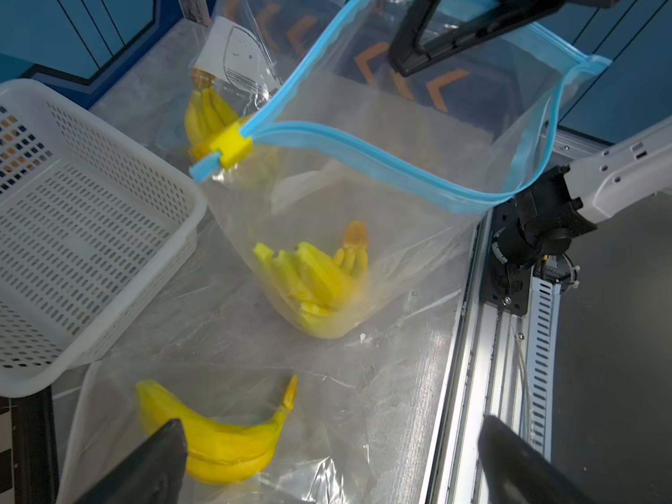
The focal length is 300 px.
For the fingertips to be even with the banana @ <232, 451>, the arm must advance 5 inches.
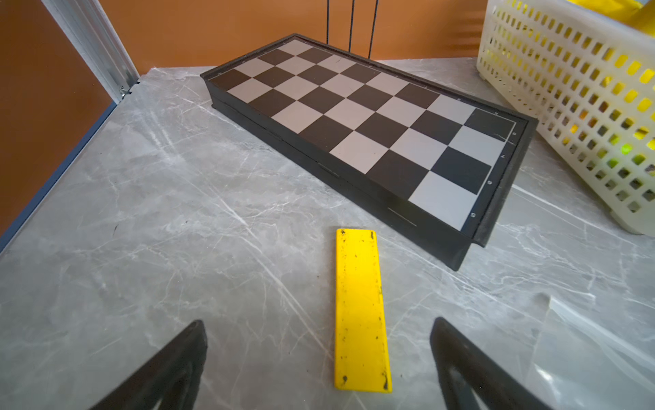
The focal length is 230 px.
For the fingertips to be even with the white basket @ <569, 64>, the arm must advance 6 inches.
